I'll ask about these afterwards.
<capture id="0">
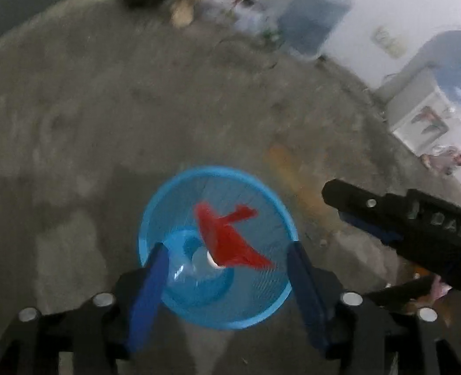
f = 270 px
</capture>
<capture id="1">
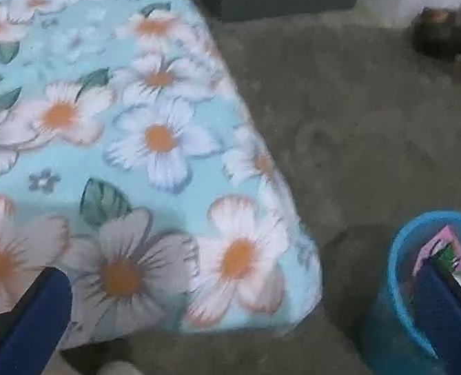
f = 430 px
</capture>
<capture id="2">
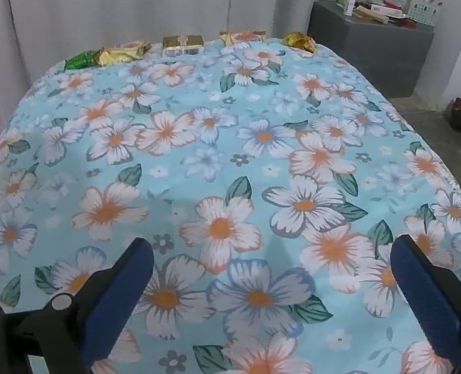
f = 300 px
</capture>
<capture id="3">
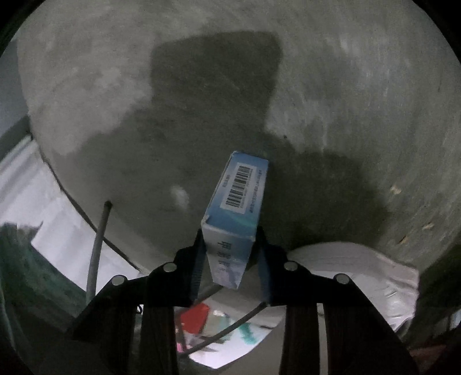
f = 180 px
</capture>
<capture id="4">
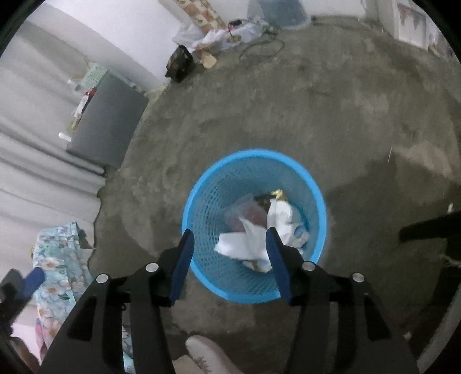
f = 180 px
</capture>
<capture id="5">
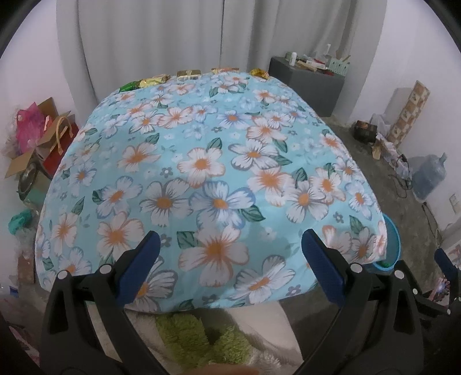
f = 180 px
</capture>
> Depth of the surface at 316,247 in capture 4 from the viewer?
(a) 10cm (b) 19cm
b
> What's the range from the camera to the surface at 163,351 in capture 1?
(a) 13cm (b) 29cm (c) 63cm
c
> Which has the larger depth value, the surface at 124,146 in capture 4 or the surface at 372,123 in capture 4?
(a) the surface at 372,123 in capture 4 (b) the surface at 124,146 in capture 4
b
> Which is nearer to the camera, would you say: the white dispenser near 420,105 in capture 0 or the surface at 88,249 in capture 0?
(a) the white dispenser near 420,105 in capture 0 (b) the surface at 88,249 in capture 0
b
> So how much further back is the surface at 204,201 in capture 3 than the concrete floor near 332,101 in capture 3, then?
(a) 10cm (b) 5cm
a
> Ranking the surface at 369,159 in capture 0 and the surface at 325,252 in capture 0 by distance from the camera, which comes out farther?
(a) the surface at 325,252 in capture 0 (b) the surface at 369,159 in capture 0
b
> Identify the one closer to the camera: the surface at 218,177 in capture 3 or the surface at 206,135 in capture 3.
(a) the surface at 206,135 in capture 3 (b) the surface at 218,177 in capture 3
a
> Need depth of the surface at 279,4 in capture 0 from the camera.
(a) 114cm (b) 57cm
a
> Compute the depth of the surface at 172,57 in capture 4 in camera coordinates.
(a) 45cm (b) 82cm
b
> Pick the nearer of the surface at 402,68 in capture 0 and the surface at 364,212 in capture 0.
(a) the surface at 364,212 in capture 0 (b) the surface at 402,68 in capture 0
a
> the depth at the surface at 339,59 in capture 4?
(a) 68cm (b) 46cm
b
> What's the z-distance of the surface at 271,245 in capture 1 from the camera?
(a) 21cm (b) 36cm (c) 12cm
a
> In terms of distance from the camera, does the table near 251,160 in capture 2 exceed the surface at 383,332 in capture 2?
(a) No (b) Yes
b
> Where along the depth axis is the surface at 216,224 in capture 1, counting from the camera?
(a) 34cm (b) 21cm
b
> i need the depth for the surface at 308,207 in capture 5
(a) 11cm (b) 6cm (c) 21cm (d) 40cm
c
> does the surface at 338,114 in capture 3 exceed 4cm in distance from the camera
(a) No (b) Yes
b
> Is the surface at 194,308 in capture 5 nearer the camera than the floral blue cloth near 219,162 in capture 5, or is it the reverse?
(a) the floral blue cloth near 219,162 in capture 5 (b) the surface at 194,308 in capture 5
b
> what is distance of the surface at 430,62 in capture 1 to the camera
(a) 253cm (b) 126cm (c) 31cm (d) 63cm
b
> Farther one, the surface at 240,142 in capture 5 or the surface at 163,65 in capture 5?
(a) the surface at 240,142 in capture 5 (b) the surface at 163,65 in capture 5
b
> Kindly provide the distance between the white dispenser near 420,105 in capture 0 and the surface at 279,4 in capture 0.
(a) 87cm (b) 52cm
a
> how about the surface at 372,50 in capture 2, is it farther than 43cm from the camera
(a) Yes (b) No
a
